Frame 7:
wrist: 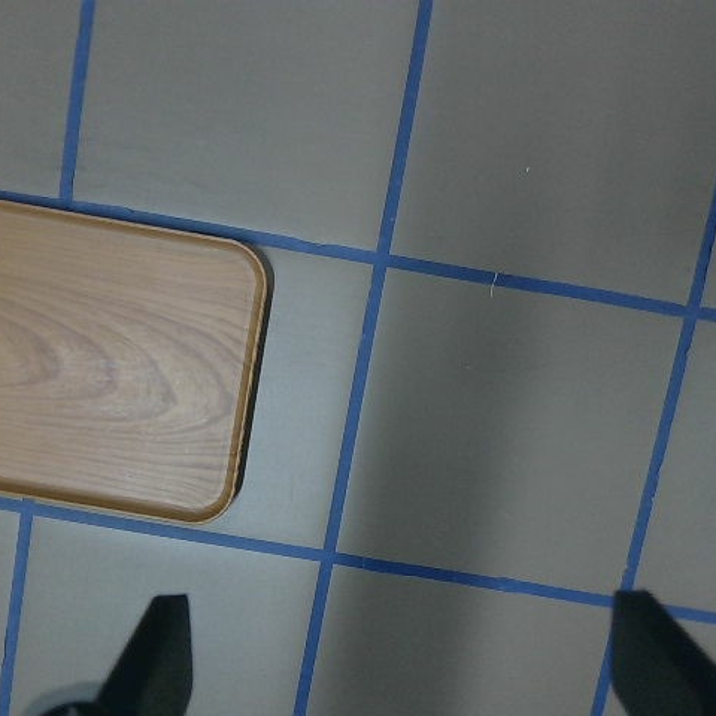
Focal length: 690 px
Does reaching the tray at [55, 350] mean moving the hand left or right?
left
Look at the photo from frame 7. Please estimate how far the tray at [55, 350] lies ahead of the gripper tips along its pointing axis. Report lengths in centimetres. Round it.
37
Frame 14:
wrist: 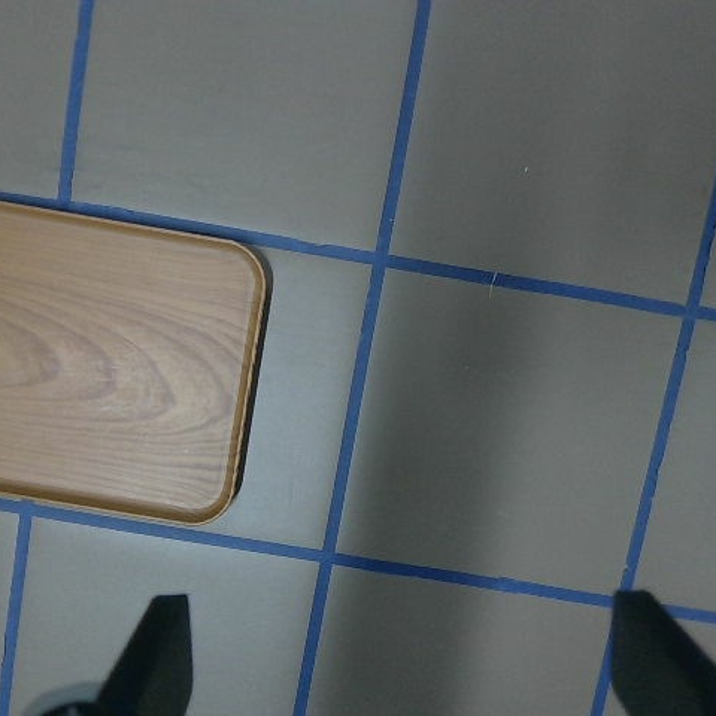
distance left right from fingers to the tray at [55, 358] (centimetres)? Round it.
left 23
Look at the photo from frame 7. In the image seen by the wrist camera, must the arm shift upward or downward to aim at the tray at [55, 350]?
up
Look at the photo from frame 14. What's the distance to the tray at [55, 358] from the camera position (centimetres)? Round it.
53
